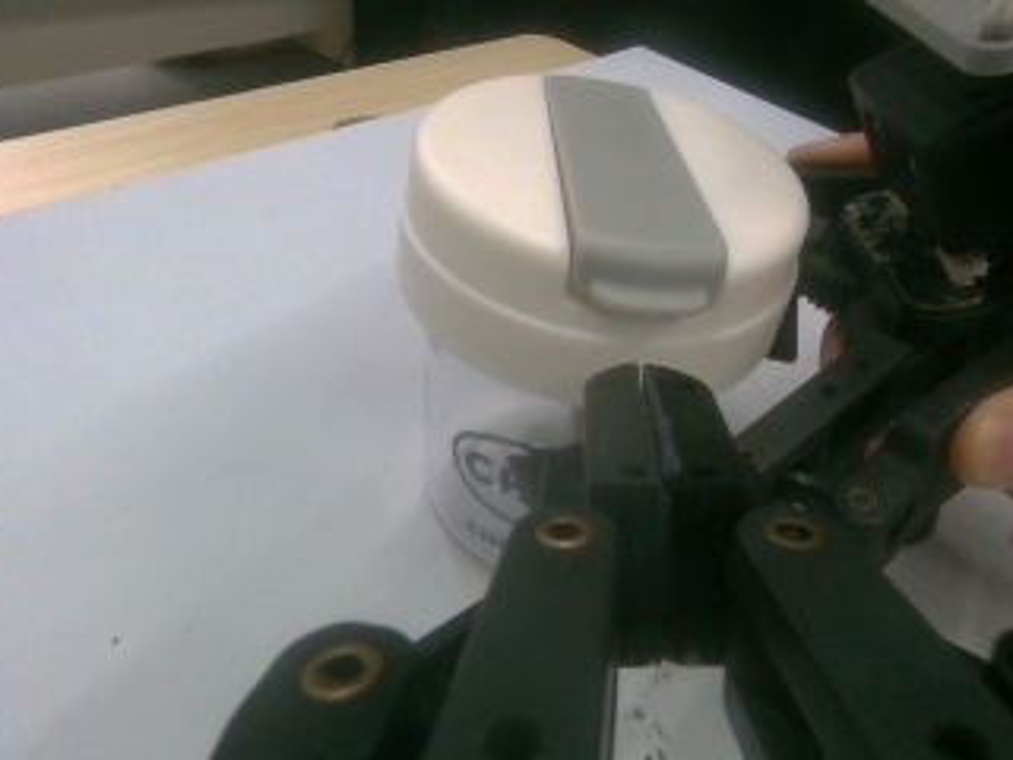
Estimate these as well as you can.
Q1. Test: the white lid @ [609, 223] width greater than 6 cm?
A1. yes

Q2. Distance of the white lid @ [609, 223] from the lens, in centimeters?
A2. around 12.0 cm

